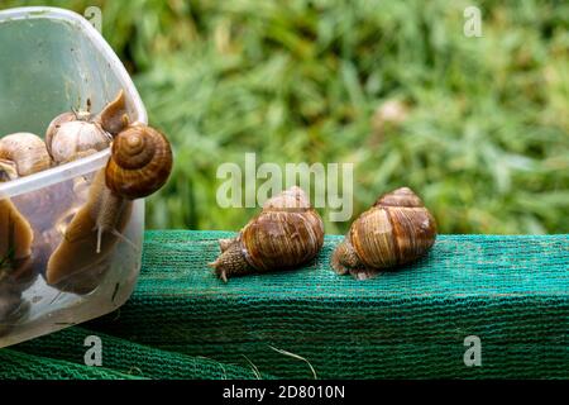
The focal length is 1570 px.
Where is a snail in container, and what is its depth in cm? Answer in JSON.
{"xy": [109, 209], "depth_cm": 66.3}
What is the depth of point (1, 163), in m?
0.712
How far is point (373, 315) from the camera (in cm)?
70.3
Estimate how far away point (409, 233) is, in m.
0.738
